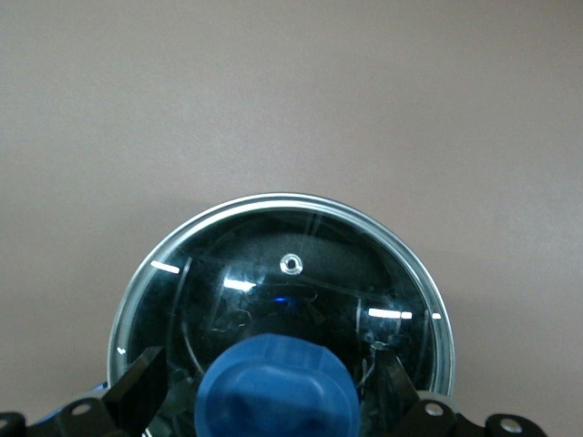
In this image, which is closer: the spot at pixel (27,191) or the spot at pixel (360,214)?
the spot at pixel (360,214)

Camera distance of the spot at pixel (401,267)?
about 17.8 cm

Which has the larger distance to the camera, the spot at pixel (526,389) or the spot at pixel (247,279)?
the spot at pixel (526,389)

Checking: how far is the spot at pixel (31,372) from my camera right now?
about 25.8 cm

